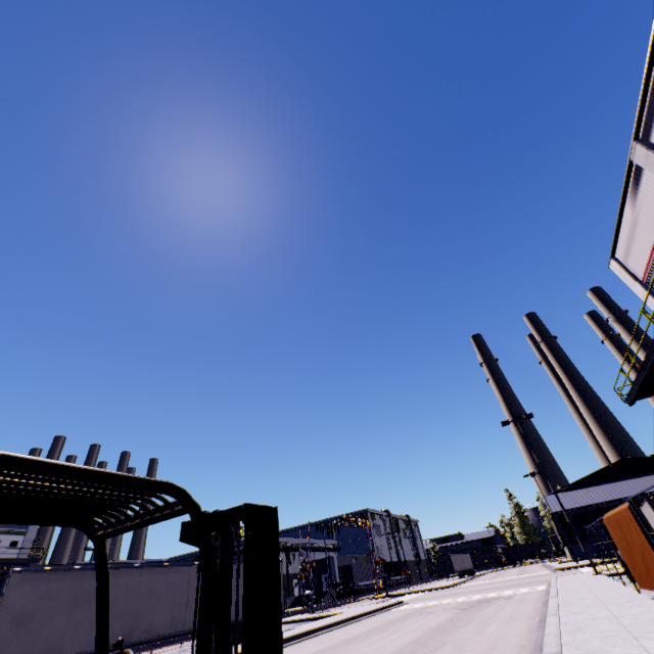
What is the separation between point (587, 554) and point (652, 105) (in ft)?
80.0

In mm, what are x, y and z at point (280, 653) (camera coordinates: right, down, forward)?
(-277, 1947, 1950)

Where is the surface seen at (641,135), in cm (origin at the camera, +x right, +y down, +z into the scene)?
(1357, -828, 1412)

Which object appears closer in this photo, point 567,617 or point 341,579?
point 567,617

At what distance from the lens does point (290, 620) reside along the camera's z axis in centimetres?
2636

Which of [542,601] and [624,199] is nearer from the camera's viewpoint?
[542,601]

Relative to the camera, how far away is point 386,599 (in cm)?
3791

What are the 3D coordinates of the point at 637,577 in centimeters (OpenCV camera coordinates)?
(914, 740, 964)

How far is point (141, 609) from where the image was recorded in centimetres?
1420

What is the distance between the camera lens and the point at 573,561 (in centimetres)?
4394

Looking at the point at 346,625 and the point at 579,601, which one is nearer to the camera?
the point at 579,601

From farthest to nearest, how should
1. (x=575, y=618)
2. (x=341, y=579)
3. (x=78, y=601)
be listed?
(x=341, y=579) → (x=78, y=601) → (x=575, y=618)

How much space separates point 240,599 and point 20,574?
11107 mm

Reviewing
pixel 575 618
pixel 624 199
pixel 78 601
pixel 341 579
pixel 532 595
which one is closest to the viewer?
pixel 575 618

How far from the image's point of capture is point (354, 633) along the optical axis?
599 inches

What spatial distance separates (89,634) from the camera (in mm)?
12453

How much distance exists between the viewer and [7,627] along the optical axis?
35.6 ft

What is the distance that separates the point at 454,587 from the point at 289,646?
112 ft

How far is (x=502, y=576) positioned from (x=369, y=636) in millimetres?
42481

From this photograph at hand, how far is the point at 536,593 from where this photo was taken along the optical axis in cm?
1852

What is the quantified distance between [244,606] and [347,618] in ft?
78.1

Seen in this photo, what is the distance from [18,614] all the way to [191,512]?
16.3 m

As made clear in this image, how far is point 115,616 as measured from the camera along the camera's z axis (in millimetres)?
13352
